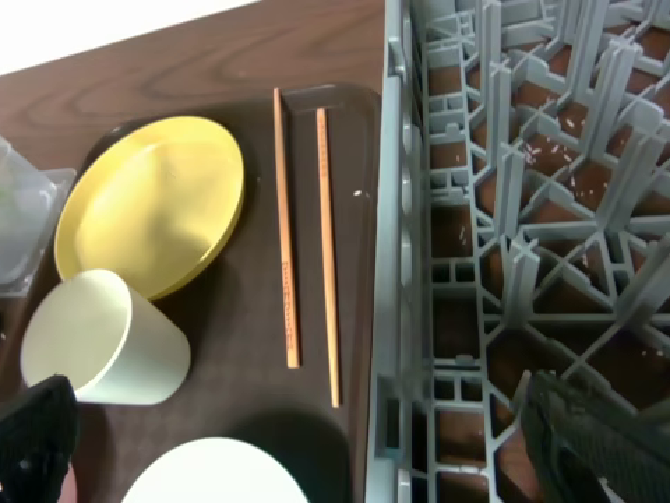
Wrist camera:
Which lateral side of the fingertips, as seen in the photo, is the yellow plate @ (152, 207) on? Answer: Left.
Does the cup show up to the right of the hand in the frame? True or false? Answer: False.
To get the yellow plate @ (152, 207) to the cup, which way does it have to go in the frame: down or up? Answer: Down.
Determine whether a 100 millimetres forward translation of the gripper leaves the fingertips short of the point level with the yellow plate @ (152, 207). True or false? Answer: True.
